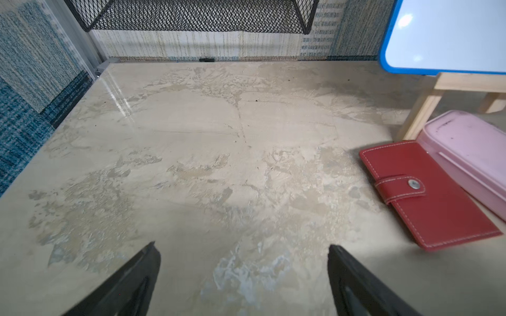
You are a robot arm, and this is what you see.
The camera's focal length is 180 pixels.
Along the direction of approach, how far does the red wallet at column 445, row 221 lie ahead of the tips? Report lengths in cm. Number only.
5.5

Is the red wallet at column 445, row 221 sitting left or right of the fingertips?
right

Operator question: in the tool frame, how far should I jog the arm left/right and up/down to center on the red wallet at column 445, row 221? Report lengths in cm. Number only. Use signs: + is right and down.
18.0, 3.5

